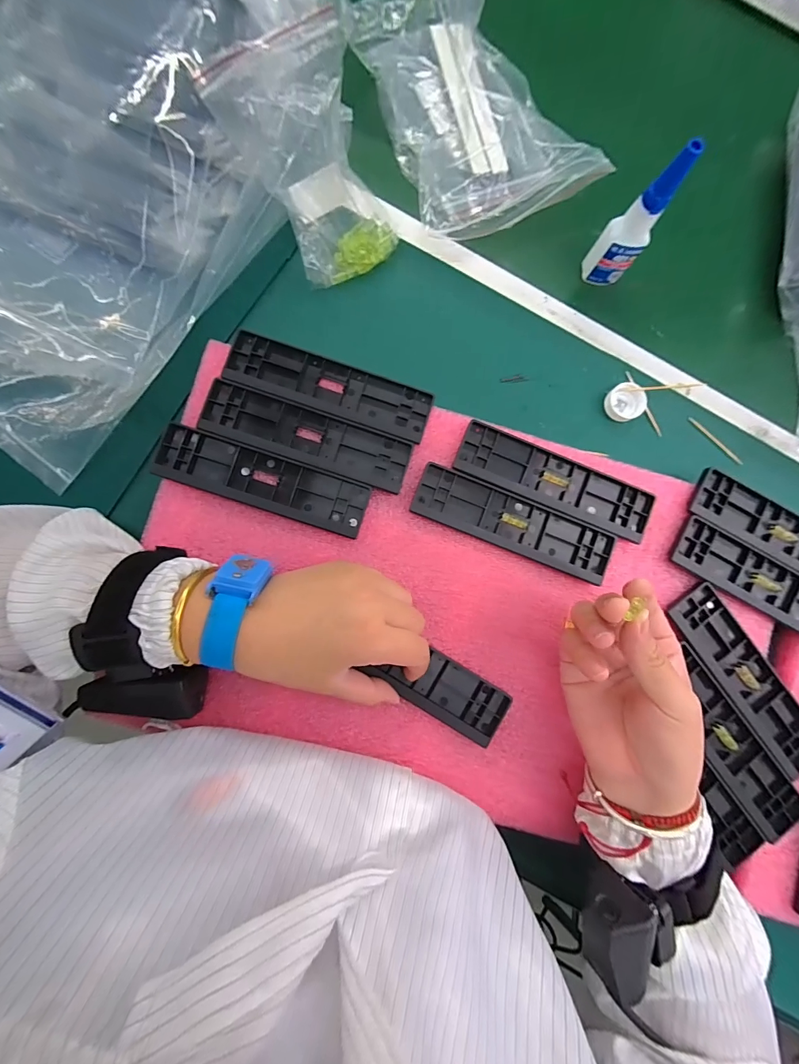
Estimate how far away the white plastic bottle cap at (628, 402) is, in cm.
33.8
